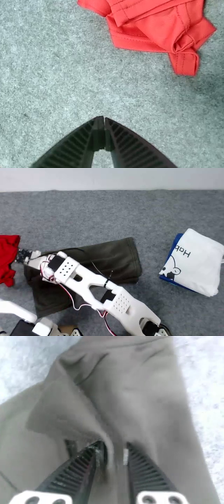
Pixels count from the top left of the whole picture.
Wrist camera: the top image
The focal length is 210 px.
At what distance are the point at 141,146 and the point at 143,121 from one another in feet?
0.40

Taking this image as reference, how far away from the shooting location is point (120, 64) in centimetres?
22.5

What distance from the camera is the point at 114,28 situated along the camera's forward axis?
216 millimetres

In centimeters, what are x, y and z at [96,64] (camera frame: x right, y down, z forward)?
(-1.7, -2.1, 23.1)

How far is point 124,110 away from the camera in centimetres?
22.5

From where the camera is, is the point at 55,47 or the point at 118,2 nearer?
the point at 118,2

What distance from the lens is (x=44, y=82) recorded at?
0.25m

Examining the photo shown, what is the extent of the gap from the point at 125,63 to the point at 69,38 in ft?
0.23

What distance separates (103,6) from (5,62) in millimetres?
147

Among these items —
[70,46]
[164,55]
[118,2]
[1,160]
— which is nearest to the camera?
[118,2]

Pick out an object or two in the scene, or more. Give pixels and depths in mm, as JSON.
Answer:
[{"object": "crumpled red shirt", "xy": [155, 9], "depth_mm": 189}]

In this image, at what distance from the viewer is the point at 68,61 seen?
24.0 centimetres

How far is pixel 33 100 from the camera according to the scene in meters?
0.25

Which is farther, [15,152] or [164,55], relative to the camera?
[15,152]

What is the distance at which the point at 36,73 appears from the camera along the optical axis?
0.25 metres

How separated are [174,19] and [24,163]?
0.762 feet

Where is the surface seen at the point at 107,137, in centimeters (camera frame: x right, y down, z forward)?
(-0.2, 3.0, 12.0)

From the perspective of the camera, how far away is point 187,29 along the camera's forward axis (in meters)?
0.18
